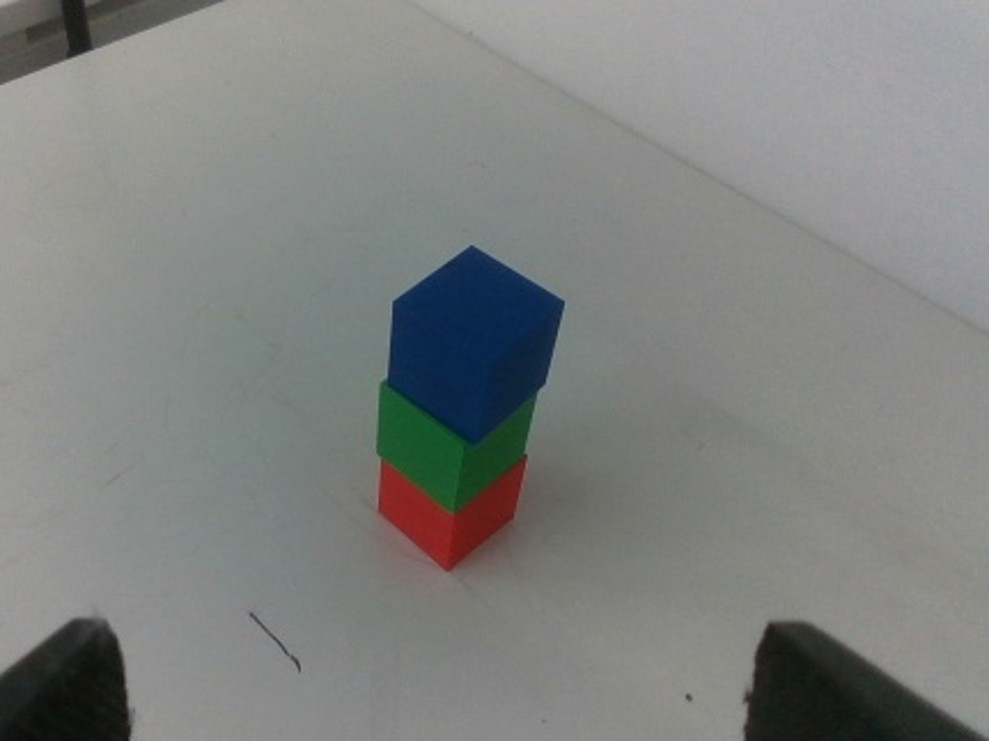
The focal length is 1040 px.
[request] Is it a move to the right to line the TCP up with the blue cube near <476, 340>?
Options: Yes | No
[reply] Yes
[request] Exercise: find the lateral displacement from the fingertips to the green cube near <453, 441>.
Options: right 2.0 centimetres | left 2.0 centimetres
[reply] right 2.0 centimetres
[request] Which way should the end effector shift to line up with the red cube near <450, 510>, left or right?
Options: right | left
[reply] right
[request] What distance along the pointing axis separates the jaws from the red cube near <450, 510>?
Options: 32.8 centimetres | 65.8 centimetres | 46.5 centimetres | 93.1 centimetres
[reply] 32.8 centimetres
